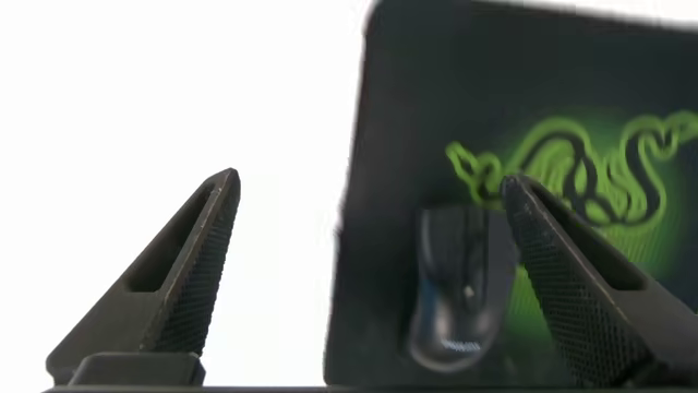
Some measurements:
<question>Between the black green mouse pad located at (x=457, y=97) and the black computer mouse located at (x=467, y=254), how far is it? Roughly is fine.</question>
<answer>Somewhere around 0.09 m.</answer>
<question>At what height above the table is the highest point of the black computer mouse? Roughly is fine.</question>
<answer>It reaches 0.04 m.</answer>
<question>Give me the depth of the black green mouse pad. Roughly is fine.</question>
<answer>Maybe 0.20 m.</answer>
